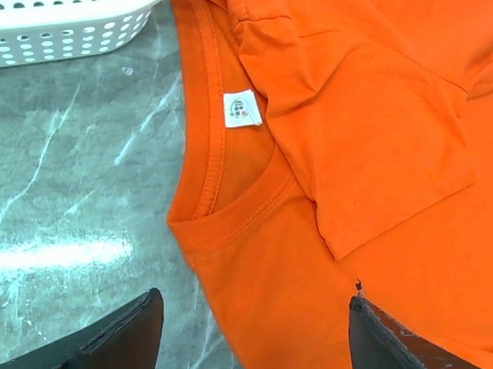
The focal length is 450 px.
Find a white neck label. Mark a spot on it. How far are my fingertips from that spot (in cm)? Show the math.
Where the fingertips would meet: pixel (254, 305), depth ≈ 14.9 cm
White neck label: pixel (240, 109), depth ≈ 32.2 cm
Forward = object depth - fingertip depth = 32.2 - 14.9 = 17.3 cm
Right of the fingertips ≈ -1.7 cm
Down from the fingertips ≈ -12.0 cm
Distance = sqrt(forward^2 + right^2 + down^2) = sqrt(17.3^2 + (-1.7)^2 + (-12.0)^2) = 21.1 cm
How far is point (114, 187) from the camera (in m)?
0.299
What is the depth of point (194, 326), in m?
0.305
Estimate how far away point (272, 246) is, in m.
0.322
